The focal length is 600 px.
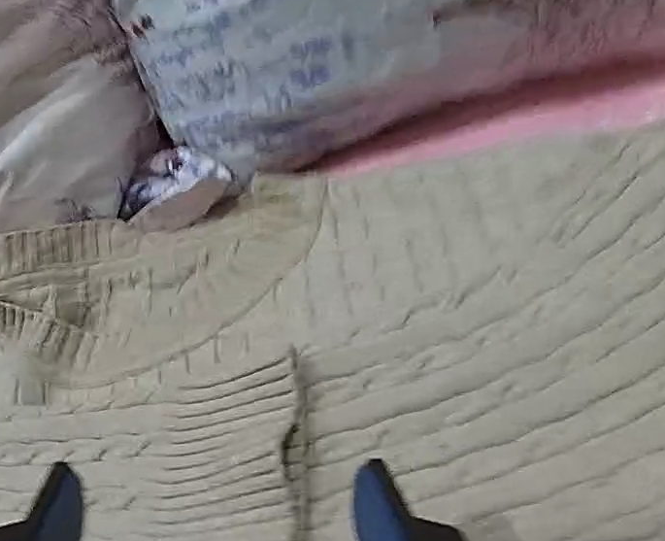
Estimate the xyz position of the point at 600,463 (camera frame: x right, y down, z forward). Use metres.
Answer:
(0.076, 0.050, 0.146)

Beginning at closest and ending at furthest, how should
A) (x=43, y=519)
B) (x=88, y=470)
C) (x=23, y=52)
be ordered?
1. (x=43, y=519)
2. (x=88, y=470)
3. (x=23, y=52)

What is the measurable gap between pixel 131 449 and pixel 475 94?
20.9 centimetres

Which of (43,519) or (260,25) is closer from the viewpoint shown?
(43,519)

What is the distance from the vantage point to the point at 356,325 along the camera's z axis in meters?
0.21

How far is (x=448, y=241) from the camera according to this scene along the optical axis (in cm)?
21.8

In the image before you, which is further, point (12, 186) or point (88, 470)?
point (12, 186)

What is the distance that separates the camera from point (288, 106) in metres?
0.25

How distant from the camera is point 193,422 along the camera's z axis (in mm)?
216

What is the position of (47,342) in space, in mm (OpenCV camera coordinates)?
(-139, 34, 267)

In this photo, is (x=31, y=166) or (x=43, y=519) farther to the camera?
(x=31, y=166)

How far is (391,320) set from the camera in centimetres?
20.9

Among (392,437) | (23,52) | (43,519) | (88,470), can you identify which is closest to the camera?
(43,519)

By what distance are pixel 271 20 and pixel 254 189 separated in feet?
0.26

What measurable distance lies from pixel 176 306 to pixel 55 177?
0.10 metres

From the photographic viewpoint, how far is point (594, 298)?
177mm

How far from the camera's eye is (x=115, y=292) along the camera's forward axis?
284 mm

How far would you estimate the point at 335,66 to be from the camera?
0.787 ft

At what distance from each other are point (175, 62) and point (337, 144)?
8.4cm

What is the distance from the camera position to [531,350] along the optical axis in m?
0.18

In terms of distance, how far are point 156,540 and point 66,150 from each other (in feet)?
0.65

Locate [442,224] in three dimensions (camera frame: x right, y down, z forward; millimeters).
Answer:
(42, -17, 223)

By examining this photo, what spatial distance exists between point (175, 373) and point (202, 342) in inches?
0.68
